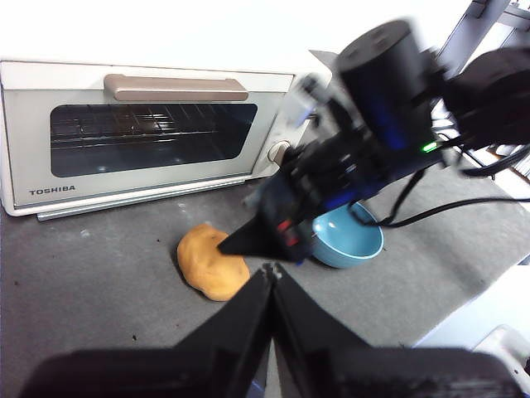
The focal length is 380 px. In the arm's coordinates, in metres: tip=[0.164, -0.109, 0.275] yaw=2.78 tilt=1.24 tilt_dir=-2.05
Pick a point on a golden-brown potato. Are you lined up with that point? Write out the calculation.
Golden-brown potato: at (211, 261)
Spot straight below the gripper: below the image
Error right in the image ~ 0.007 m
Error up in the image ~ 0.183 m
Image right, in the arm's axes = (cos(yaw), sin(yaw)) = (cos(2.78), sin(2.78)) = (-0.935, 0.354)
Image up, in the arm's axes = (-sin(yaw), cos(yaw)) = (-0.354, -0.935)
Move = error right * image right + error up * image up = 0.007 * (-0.935, 0.354) + 0.183 * (-0.354, -0.935) = (-0.071, -0.169) m
New position = tip + move = (0.164, -0.109) + (-0.071, -0.169) = (0.093, -0.278) m
Distance to move = sqrt((-0.071)**2 + (-0.169)**2) = 0.183 m
Lined up (within 0.02 m)? 0.183 >= 0.02, so no
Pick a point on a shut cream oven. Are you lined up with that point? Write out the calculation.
Shut cream oven: at (150, 133)
Spot straight below the gripper: below the image
Error right in the image ~ -0.088 m
Error up in the image ~ 0.274 m
Image right, in the arm's axes = (cos(yaw), sin(yaw)) = (cos(2.78), sin(2.78)) = (-0.935, 0.354)
Image up, in the arm's axes = (-sin(yaw), cos(yaw)) = (-0.354, -0.935)
Move = error right * image right + error up * image up = -0.088 * (-0.935, 0.354) + 0.274 * (-0.354, -0.935) = (-0.015, -0.287) m
New position = tip + move = (0.164, -0.109) + (-0.015, -0.287) = (0.149, -0.396) m
Distance to move = sqrt((-0.015)**2 + (-0.287)**2) = 0.287 m
Lined up (within 0.02 m)? 0.287 >= 0.02, so no
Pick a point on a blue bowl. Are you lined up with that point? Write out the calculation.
Blue bowl: at (352, 240)
Spot straight below the gripper: below the image
Error right in the image ~ 0.206 m
Error up in the image ~ 0.298 m
Image right, in the arm's axes = (cos(yaw), sin(yaw)) = (cos(2.78), sin(2.78)) = (-0.935, 0.354)
Image up, in the arm's axes = (-sin(yaw), cos(yaw)) = (-0.354, -0.935)
Move = error right * image right + error up * image up = 0.206 * (-0.935, 0.354) + 0.298 * (-0.354, -0.935) = (-0.298, -0.206) m
New position = tip + move = (0.164, -0.109) + (-0.298, -0.206) = (-0.134, -0.315) m
Distance to move = sqrt((-0.298)**2 + (-0.206)**2) = 0.362 m
Lined up (within 0.02 m)? 0.362 >= 0.02, so no
